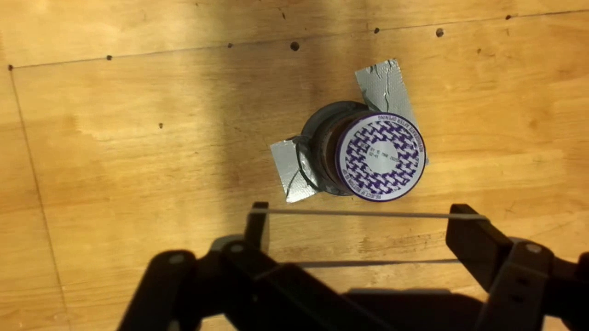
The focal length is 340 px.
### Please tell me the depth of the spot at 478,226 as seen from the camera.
It's about 13.5 centimetres away.

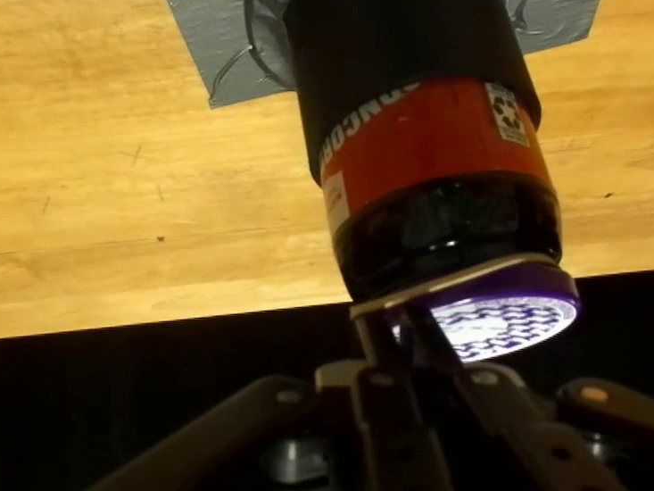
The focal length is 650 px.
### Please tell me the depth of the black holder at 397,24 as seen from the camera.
It's about 21.0 centimetres away.

